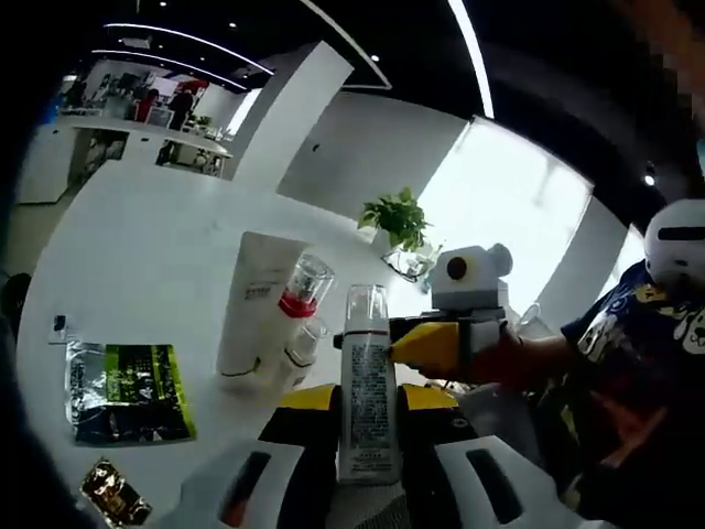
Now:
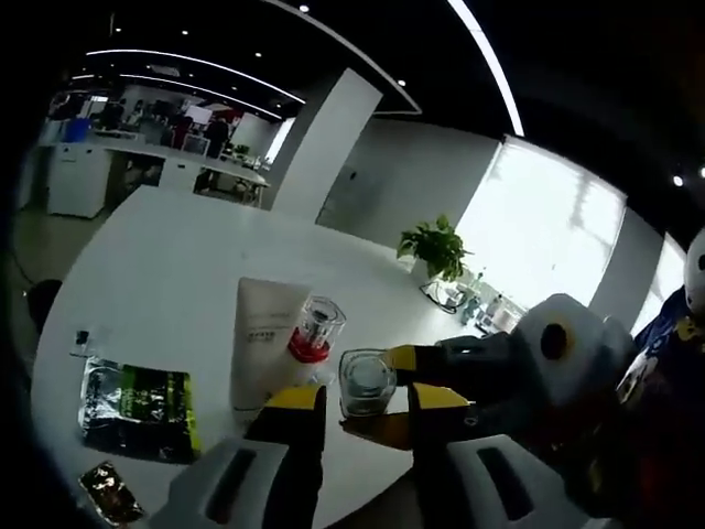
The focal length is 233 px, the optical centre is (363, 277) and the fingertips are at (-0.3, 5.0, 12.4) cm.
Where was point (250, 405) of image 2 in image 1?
[240, 369]
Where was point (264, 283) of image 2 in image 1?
[264, 238]
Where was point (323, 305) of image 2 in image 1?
[312, 262]
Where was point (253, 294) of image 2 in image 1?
[253, 249]
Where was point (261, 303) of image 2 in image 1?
[260, 258]
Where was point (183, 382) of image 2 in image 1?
[167, 355]
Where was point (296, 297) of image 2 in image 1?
[292, 252]
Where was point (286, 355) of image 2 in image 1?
[277, 311]
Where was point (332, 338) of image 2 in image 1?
[320, 293]
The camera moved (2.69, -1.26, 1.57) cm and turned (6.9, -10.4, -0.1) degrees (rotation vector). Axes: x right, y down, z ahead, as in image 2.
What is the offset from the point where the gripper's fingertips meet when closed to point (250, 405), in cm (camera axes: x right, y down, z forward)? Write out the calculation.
Same point in image 1: (240, 369)
Lens distortion: too large to triangulate
Depth ≈ 18.9 cm
Right of the camera ≈ -11.3 cm
Down from the camera ≈ 12.8 cm
From the fingertips = (right, down, depth) - fingertips = (-11.3, 12.8, 18.9) - (-0.3, 5.0, 12.4) = (-11.0, 7.8, 6.5) cm
Between the fingers? no
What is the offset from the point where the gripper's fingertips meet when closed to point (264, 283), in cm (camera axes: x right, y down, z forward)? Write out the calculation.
Same point in image 1: (264, 238)
Lens distortion: small
Without the rotation = (264, 238) rotated by (-6.9, 10.4, 0.1) degrees = (312, 268)
Shift in x = 312 - 264 = 48 px
Pixels from centre = 312 - 363 = -51 px
Depth = (focal length × move right - pixels from centre × move ahead) / shift = (233 × 2.69 - (-51) × 1.57) / 48 = (626.77 - (-80.07)) / 48 = 706.84 / 48 = 14.7 cm
Right of the camera ≈ -6.6 cm
Down from the camera ≈ 0.4 cm
From the fingertips = (right, down, depth) - fingertips = (-6.6, 0.4, 14.7) - (-0.3, 5.0, 12.4) = (-6.3, -4.6, 2.3) cm
Between the fingers? no
